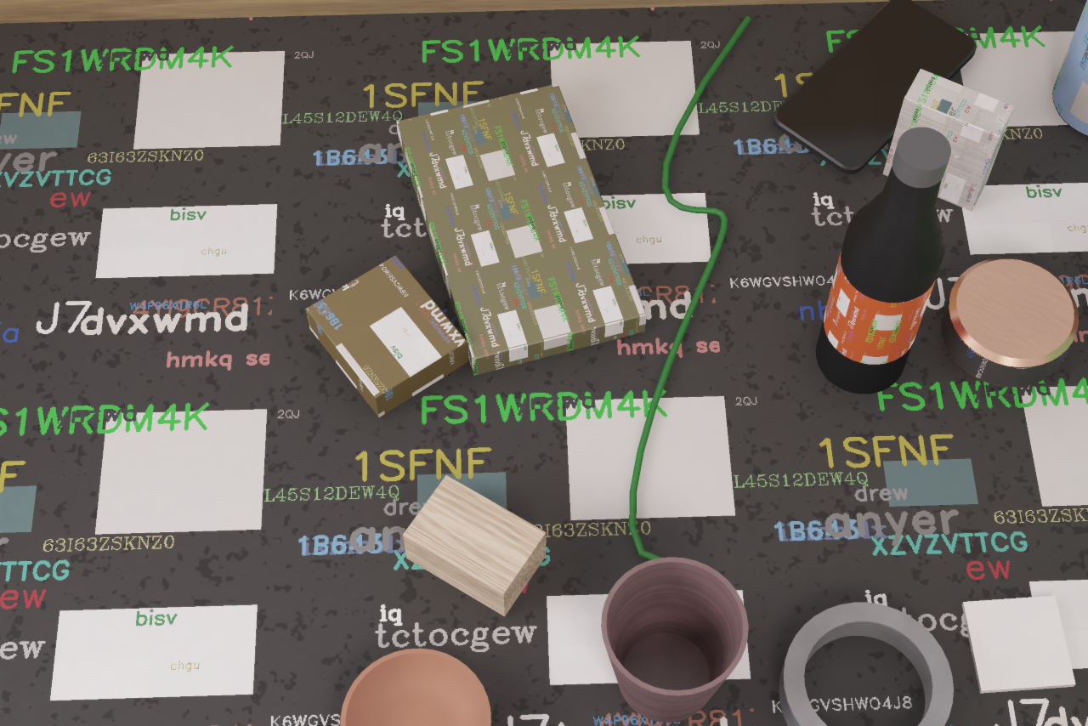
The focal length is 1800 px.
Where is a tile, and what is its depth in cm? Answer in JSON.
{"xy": [1017, 644], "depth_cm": 109.8}
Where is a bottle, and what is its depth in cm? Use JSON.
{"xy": [886, 270], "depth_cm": 106.5}
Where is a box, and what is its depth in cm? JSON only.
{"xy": [962, 127], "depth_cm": 119.6}
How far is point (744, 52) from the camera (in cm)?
133.3
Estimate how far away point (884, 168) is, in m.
1.271
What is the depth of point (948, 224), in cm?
125.7
